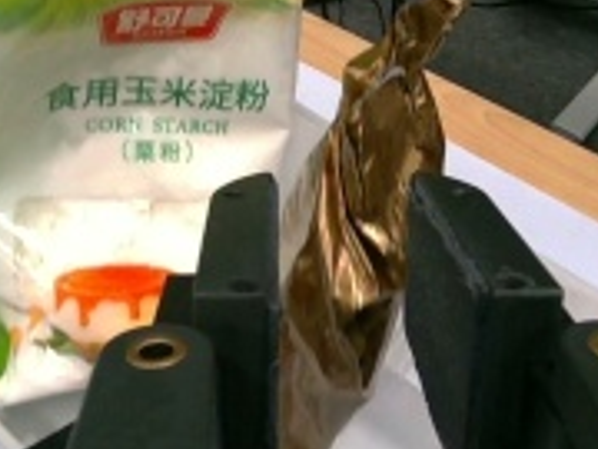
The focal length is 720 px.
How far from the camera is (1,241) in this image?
23.0 centimetres

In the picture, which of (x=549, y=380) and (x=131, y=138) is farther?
(x=131, y=138)

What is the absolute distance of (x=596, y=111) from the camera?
145.8cm

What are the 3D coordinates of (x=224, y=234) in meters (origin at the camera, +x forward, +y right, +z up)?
(0.086, -0.009, -0.001)

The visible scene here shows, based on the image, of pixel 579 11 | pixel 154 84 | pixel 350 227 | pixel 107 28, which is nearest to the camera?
pixel 350 227

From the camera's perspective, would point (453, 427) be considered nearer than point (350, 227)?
Yes

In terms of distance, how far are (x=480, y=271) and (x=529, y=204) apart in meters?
0.31

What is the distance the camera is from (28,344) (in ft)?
0.80

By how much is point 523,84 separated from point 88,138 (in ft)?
4.73

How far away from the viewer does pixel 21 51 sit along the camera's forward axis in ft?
0.64

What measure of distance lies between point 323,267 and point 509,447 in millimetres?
37

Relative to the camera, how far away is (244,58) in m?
0.23

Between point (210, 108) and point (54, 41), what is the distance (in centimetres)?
5.6

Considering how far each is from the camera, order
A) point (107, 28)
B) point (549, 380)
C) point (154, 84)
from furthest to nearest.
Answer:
point (154, 84) → point (107, 28) → point (549, 380)

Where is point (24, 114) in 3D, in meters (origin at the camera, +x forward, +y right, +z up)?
(0.212, -0.082, 0.033)

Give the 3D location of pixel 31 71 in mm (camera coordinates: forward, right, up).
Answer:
(202, -77, 44)

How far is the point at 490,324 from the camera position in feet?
0.25

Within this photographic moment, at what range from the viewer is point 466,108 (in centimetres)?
44.8

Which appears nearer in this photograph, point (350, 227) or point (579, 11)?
point (350, 227)

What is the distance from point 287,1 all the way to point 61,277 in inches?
4.57

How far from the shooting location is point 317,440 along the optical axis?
14.7 cm

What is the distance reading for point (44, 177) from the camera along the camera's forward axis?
22.8 centimetres

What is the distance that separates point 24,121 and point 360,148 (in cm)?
13.7
